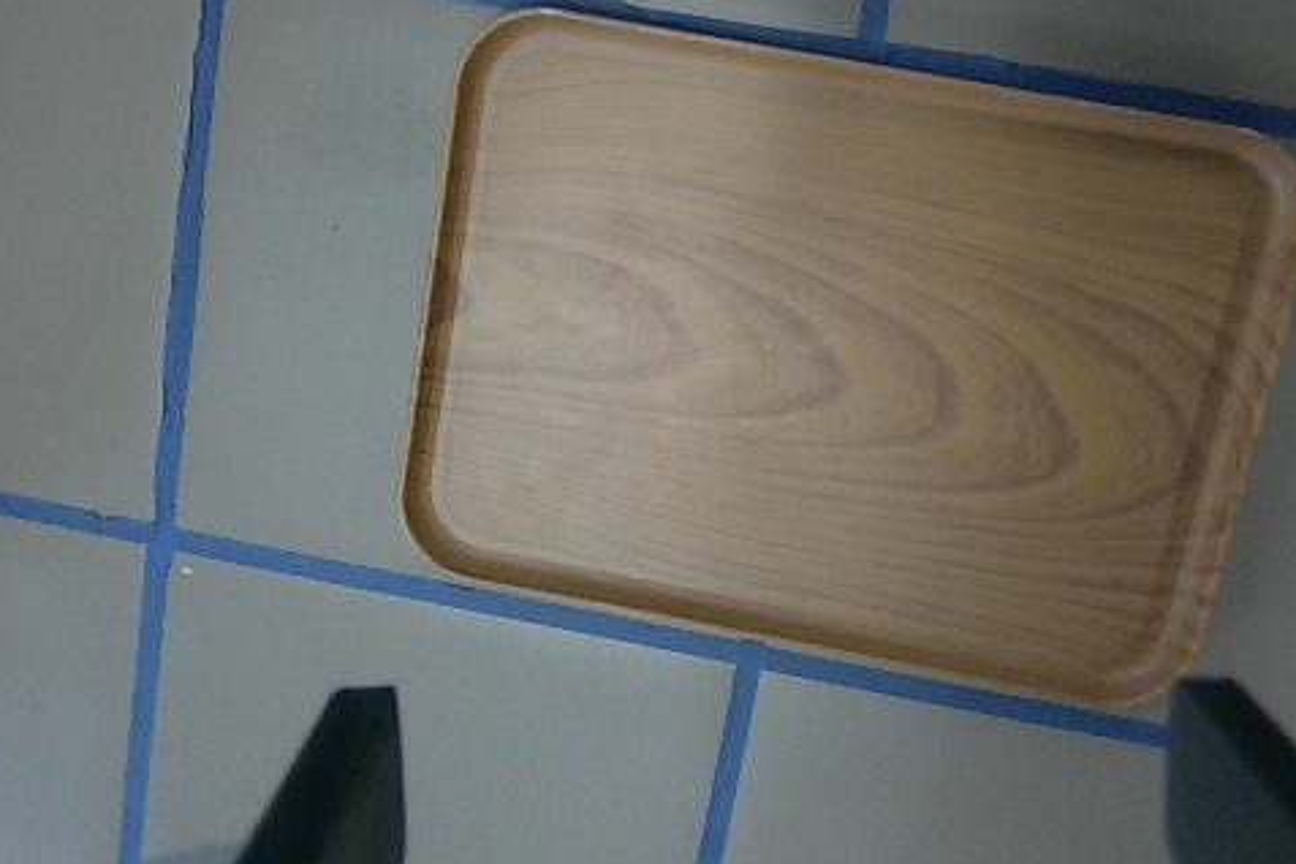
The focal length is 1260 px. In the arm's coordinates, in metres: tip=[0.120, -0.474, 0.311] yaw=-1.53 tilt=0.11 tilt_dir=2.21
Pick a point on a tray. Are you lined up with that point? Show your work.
Tray: at (830, 354)
Where the gripper would land: (788, 277)
Offset right in the picture ≈ 0.016 m
Offset up in the picture ≈ -0.030 m
Picture right, in the arm's axes = (cos(yaw), sin(yaw)) = (cos(-1.53), sin(-1.53)) = (0.041, -0.999)
Picture up, in the arm's axes = (-sin(yaw), cos(yaw)) = (0.999, 0.041)
Move = offset right × picture right + offset up × picture up = 0.016 × (0.041, -0.999) + (-0.030) × (0.999, 0.041) = (-0.029, -0.017) m
Target = tip + move = (0.120, -0.474) + (-0.029, -0.017) = (0.091, -0.491) m
Distance to move = √((-0.029)² + (-0.017)²) = 0.034 m
Lined up (within 0.02 m)? 0.034 ≥ 0.02, so no
